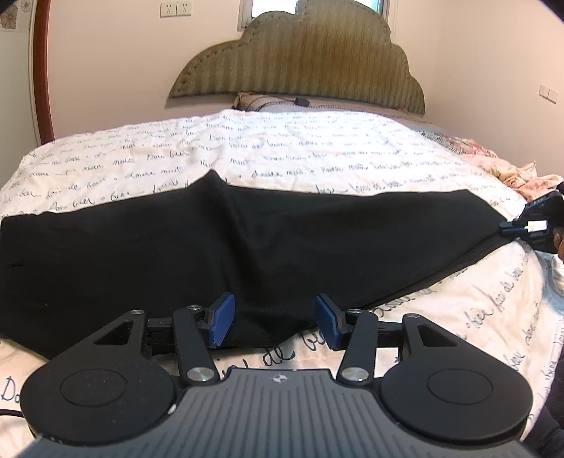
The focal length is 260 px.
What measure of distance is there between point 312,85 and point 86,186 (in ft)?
5.086

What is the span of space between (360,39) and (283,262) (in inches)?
74.03

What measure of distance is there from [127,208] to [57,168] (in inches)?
11.01

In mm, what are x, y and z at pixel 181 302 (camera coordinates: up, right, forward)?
(-51, -75, 192)

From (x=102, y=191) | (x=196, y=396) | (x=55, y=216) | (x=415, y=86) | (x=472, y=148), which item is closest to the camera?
(x=196, y=396)

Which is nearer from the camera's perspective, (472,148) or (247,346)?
(247,346)

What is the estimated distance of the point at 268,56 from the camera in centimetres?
126.3

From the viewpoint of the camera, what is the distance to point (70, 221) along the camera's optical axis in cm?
23.9

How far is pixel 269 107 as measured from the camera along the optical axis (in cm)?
108.3

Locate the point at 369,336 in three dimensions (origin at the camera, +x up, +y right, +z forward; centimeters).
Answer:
(-3.3, 3.1, 8.1)

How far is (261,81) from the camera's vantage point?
4.404ft

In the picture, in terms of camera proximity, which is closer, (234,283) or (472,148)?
(234,283)

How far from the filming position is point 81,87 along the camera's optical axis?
0.935 metres

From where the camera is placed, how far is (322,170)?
424 mm

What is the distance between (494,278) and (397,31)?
6.998ft

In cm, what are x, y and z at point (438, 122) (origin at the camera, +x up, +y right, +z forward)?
(103.7, 144.0, 189.1)

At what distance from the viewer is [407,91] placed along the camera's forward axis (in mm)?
1766

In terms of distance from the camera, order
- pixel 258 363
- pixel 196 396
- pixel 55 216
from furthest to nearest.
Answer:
pixel 55 216
pixel 258 363
pixel 196 396

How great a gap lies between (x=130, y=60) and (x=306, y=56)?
102.7 centimetres

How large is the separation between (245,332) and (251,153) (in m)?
0.348

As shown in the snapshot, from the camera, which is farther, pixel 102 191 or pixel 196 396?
pixel 102 191

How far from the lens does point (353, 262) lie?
0.247 m

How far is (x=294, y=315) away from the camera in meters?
0.193
